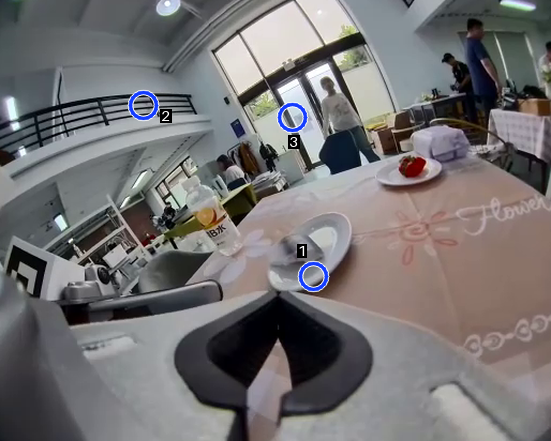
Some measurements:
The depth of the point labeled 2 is 2.52 m.
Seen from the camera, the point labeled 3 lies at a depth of 3.61 m.
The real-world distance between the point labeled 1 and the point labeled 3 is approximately 4.35 m.
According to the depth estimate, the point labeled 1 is 0.20 m from the camera.
